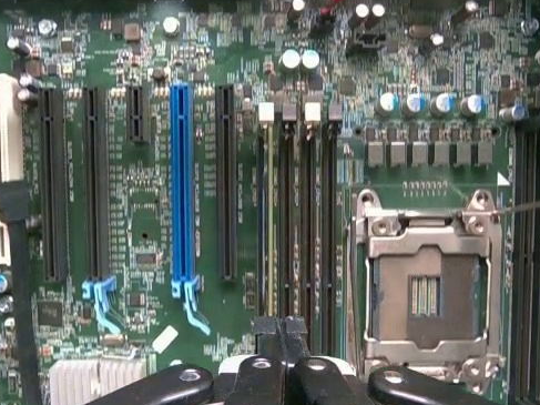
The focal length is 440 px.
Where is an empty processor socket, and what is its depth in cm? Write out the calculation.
Pixel: (428, 291)
Edges: (369, 291), (500, 289)
Span in the image = √((500 - 369)² + (291 - 289)²) = 131 px
Physical span ≈ 6.5 cm
Distance from the camera = focal length × physical span / span in the image = 440 × 6.5 / 131 = 21.8 cm
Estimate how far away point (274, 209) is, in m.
0.209
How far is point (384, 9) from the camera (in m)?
0.196
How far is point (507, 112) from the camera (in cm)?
20.6
